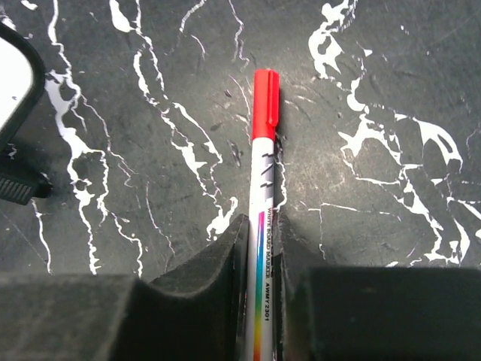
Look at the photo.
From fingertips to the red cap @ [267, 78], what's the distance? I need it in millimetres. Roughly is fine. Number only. 70
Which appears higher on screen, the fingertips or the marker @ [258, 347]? the fingertips
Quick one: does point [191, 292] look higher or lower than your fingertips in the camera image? lower
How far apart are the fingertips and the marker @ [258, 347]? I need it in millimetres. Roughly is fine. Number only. 53
